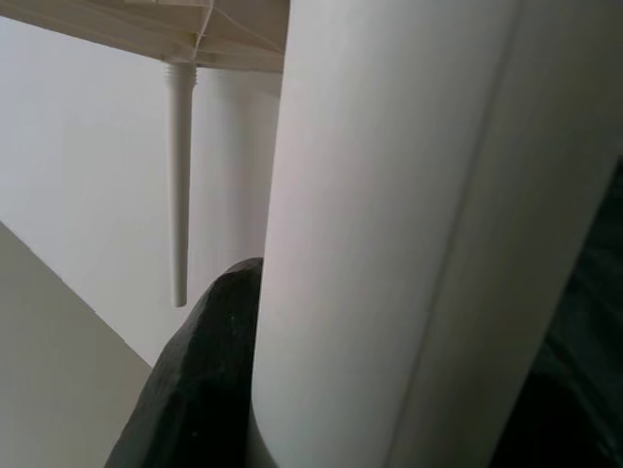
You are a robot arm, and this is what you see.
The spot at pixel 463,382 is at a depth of 6 cm.
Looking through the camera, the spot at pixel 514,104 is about 6 cm away.
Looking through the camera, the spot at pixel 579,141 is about 6 cm away.
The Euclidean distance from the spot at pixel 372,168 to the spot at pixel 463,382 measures 4 cm.
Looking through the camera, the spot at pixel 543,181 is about 6 cm away.
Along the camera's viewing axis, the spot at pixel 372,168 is 6 cm out.
